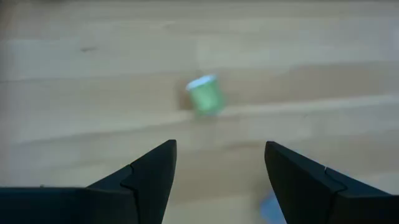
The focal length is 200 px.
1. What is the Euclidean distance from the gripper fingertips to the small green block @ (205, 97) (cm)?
Distance is 9.7cm.
